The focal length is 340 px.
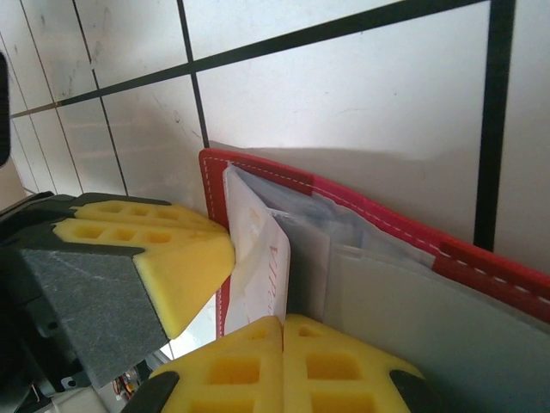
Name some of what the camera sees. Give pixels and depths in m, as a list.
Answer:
- white card (269, 271): 0.105 m
- open red card holder (494, 268): 0.067 m

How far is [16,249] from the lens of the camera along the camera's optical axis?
10.4 centimetres

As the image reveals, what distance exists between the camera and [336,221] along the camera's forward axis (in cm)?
9.4

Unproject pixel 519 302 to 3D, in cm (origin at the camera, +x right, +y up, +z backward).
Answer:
(4.7, -1.8, -6.5)

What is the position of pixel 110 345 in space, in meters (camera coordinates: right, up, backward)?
(-0.057, -0.047, -0.117)

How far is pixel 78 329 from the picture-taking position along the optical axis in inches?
4.46

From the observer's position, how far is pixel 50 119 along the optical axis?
0.940 feet

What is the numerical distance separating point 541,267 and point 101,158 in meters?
0.24

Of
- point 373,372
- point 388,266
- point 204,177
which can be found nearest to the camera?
point 373,372

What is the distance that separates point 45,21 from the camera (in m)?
0.22

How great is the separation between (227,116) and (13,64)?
31.4 cm

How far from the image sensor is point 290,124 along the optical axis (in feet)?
0.33

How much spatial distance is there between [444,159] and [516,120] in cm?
1.5

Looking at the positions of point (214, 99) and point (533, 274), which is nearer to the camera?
point (533, 274)

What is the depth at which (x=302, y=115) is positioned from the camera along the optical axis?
9.8 centimetres

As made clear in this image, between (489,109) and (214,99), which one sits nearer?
(489,109)

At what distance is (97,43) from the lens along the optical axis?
0.580ft

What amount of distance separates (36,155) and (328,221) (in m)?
0.40
